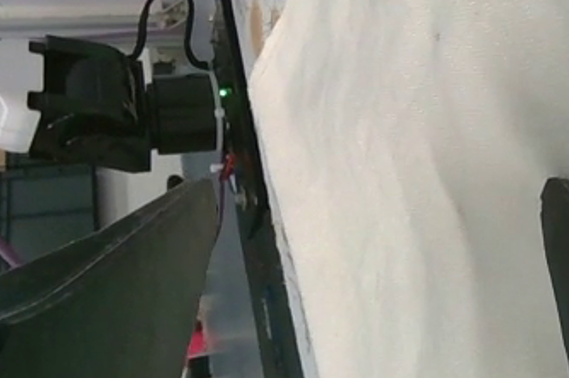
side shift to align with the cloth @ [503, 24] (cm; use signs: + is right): 3.2
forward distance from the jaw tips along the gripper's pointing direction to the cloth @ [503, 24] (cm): 4.5
